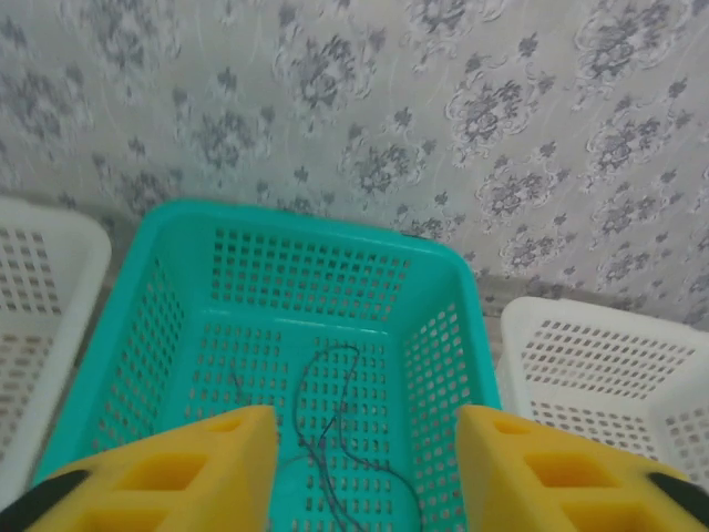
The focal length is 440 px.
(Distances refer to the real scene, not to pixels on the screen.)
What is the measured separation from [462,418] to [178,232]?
0.966ft

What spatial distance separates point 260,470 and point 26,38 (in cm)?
28.7

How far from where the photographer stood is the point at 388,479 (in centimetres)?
34.6

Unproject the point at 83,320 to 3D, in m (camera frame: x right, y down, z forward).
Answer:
(-0.165, 0.032, 0.257)

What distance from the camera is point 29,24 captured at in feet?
0.780

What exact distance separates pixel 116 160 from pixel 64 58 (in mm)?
74

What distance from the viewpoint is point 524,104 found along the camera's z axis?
29.3 cm

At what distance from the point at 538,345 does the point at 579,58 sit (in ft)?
0.785

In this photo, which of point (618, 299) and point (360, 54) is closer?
point (360, 54)

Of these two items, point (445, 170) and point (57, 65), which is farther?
point (445, 170)

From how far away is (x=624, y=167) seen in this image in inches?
13.48

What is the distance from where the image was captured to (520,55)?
0.267 metres

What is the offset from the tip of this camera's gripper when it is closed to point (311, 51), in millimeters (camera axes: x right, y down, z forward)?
(-30, -163, 165)

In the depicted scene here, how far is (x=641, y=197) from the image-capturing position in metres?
0.370

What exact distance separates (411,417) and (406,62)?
27.6 centimetres

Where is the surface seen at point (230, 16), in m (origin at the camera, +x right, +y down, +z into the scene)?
(-0.072, -0.139, 0.240)

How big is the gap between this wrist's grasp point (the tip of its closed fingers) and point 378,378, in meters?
0.312

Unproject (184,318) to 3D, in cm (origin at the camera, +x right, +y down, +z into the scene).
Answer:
(-14.9, 4.4, 36.7)

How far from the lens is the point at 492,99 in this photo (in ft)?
0.948

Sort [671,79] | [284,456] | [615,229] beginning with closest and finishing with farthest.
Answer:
[671,79] < [284,456] < [615,229]

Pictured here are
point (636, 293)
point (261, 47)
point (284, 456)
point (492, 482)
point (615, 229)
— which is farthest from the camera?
point (636, 293)

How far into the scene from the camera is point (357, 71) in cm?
26.9

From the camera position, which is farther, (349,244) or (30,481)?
(349,244)

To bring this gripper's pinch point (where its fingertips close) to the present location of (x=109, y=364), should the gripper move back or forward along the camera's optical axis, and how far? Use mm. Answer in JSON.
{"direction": "forward", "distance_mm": 155}

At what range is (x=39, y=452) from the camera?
21.5cm

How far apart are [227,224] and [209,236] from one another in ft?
0.060

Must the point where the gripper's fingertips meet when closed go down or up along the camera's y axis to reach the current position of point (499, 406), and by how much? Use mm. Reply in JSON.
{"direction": "down", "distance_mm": 61}
